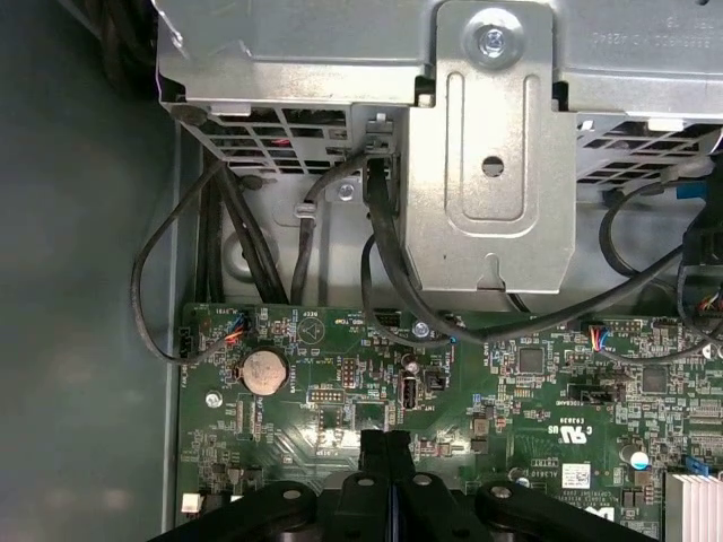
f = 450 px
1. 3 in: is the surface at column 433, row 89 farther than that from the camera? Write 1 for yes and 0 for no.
1
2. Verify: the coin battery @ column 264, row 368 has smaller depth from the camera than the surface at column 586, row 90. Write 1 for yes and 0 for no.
0
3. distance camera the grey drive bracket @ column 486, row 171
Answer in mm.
128
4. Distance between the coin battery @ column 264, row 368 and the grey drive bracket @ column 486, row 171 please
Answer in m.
0.129
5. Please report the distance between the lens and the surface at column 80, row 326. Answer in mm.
136
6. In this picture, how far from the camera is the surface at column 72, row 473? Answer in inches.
5.2
